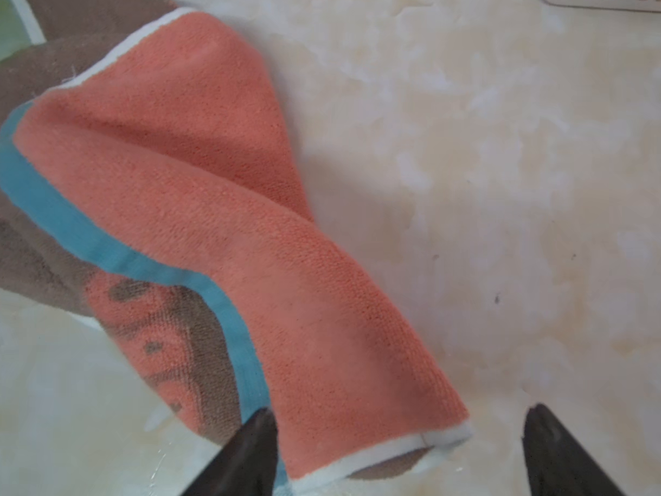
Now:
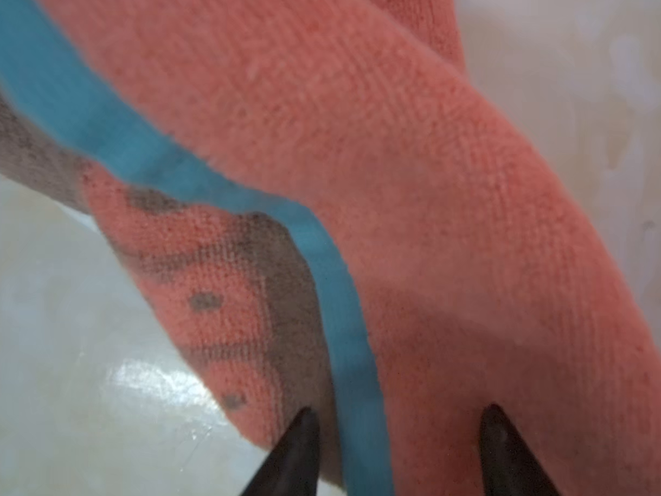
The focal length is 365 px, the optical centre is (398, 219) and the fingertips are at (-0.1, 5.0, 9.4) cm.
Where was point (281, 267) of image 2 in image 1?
[199, 320]
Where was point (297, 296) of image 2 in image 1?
[211, 337]
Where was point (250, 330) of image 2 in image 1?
[180, 360]
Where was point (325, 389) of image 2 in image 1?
[232, 394]
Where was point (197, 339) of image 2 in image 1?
[150, 370]
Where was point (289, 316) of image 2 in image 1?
[206, 350]
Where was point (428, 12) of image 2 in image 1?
[271, 168]
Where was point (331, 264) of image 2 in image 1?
[228, 310]
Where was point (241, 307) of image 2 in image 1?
[174, 347]
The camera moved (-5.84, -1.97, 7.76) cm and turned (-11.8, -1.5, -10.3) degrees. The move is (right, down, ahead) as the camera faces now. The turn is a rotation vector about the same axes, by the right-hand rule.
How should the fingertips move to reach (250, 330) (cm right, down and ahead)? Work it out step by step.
In image 1: (180, 360)
Lens distortion: small, but non-square pixels can throw off triangulation
Depth: about 10.1 cm
Right of the camera: about -4.1 cm
Down from the camera: about 2.9 cm
Offset = (right, down, depth) - fingertips = (-4.1, 2.9, 10.1) - (-0.1, 5.0, 9.4) = (-4.0, -2.1, 0.7) cm
Between the fingers? no
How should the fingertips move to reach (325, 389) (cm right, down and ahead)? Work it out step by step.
In image 1: (232, 394)
Lens distortion: small
Corrected for the turn = (232, 394) rotated by (11.8, 1.5, 10.3) degrees = (234, 279)
Shift in y = 279 - 389 = -110 px
Pixels from centre = 279 - 219 = 60 px
Depth = (focal length * move down - pixels from centre * move ahead) / shift = (365 * (-1.97) - 60 * 7.76) / (-110) = (-719.05 - 465.6) / (-110) = -1184.65 / (-110) = 10.8 cm
Right of the camera: about -2.1 cm
Down from the camera: about 4.7 cm
Offset = (right, down, depth) - fingertips = (-2.1, 4.7, 10.8) - (-0.1, 5.0, 9.4) = (-2.0, -0.3, 1.4) cm
Between the fingers? maybe
